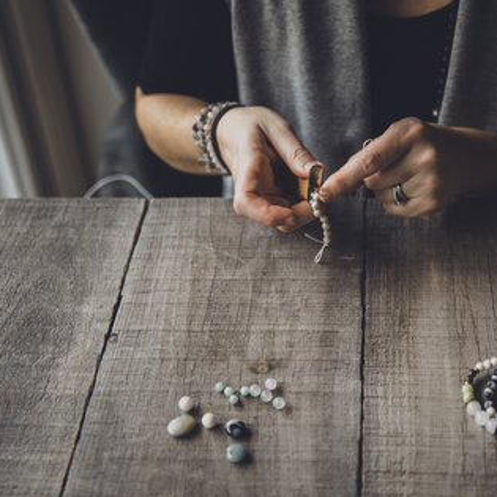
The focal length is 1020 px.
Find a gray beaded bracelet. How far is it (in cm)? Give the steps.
Pixel: (210, 136)
Endpoints: (209, 171), (213, 103)
Size in pixels = sqrt((213 - 209)**2 + (171 - 103)**2) = 68 px
Physical size ~ 5.8 cm
Distance = focal length * physical size / size in pixels = 1020 * 5.8 / 68 = 87.0 cm
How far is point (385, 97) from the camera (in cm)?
96.3
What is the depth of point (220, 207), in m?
0.77
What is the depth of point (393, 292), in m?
0.70
